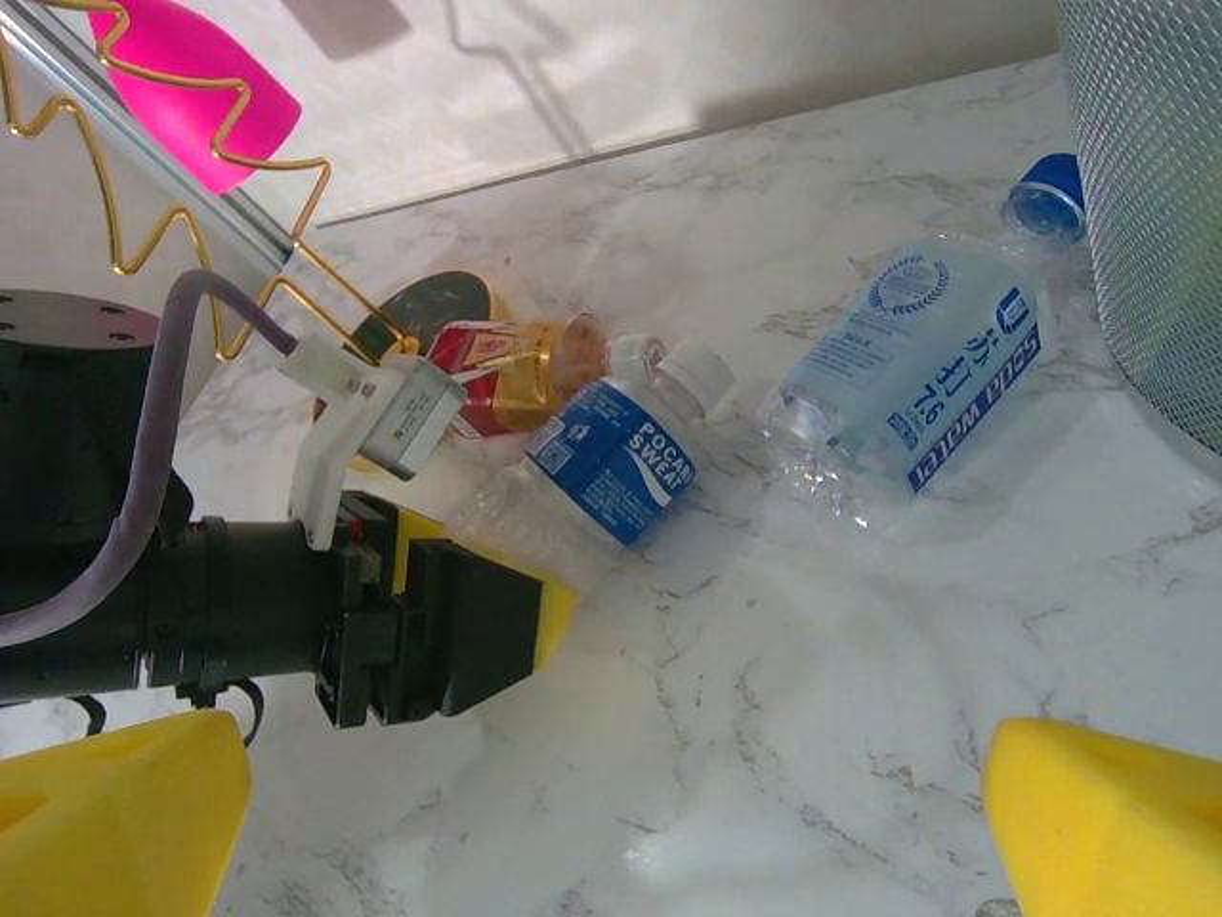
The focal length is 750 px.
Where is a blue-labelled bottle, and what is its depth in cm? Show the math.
Position in the image: (892, 390)
Edge pixels: (880, 274), (1009, 386)
Size in the image = sqrt((1009 - 880)^2 + (386 - 274)^2) = 171 px
Actual size: about 6.3 cm
Depth = focal length * actual size / size in the image = 750 * 6.3 / 171 = 27.6 cm
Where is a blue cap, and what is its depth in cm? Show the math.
Position in the image: (1045, 201)
Edge pixels: (1042, 158), (1047, 236)
Size in the image = sqrt((1047 - 1042)^2 + (236 - 158)^2) = 78 px
Actual size: about 3.0 cm
Depth = focal length * actual size / size in the image = 750 * 3.0 / 78 = 28.8 cm
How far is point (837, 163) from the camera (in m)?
0.415
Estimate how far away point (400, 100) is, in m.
0.571
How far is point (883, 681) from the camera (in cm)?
26.1
